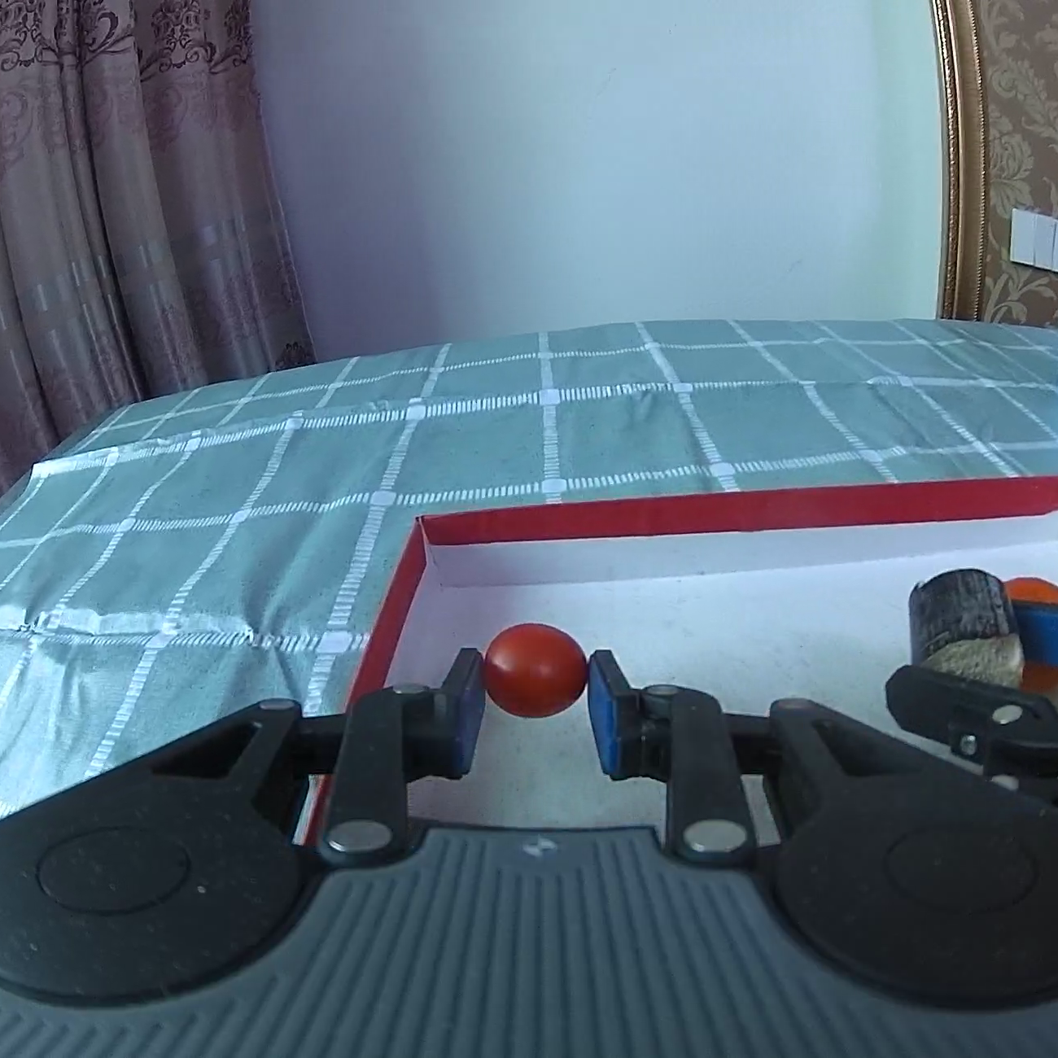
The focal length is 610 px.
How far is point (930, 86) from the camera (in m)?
0.643
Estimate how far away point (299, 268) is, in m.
1.122
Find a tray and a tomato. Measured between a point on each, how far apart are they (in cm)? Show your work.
Tray: at (719, 562), depth ≈ 23.5 cm
Tomato: at (536, 670), depth ≈ 14.2 cm
Offset in the image plane ≈ 7.5 cm
Depth offset = 23.5 - 14.2 = 9.3 cm
Total distance = √(offset in the image plane² + depth offset²) = √(7.5² + 9.3²) = 11.9 cm
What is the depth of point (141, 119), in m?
0.639
